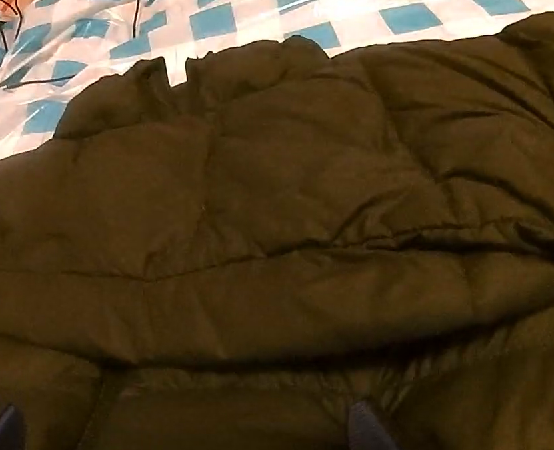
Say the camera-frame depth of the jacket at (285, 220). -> ~7.4 in
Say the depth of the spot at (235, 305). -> ~6.0 in
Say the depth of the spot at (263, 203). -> ~8.1 in
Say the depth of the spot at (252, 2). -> ~19.4 in
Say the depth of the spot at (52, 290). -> ~7.4 in
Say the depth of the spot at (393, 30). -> ~15.2 in
